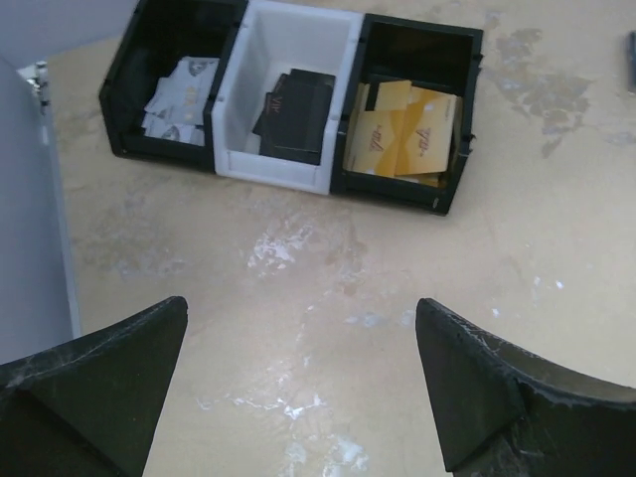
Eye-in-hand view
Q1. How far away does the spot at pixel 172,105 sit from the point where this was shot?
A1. The spot at pixel 172,105 sits about 18.0 inches away.

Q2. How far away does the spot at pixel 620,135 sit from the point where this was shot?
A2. The spot at pixel 620,135 sits about 16.7 inches away.

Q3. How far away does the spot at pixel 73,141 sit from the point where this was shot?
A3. The spot at pixel 73,141 sits about 18.2 inches away.

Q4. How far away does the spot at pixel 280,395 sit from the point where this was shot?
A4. The spot at pixel 280,395 sits about 14.7 inches away.

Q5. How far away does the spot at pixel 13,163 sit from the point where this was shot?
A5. The spot at pixel 13,163 sits about 17.0 inches away.

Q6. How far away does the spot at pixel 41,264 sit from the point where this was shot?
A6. The spot at pixel 41,264 sits about 16.3 inches away.

